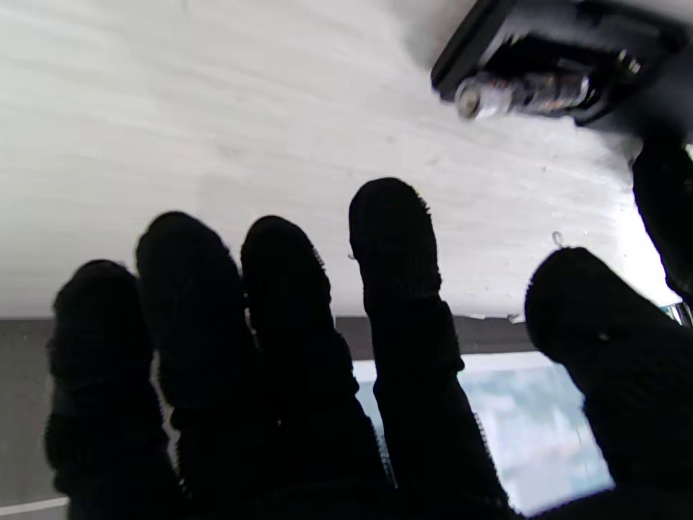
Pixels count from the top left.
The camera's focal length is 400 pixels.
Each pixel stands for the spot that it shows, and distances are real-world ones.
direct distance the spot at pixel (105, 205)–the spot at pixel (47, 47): 8 centimeters.
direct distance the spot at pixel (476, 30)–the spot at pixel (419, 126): 4 centimeters.
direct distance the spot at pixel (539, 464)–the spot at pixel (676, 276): 57 centimeters.
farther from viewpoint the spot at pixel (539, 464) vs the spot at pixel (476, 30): The spot at pixel (539, 464).
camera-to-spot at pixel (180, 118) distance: 12 centimeters.
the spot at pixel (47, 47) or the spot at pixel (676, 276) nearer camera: The spot at pixel (47, 47).
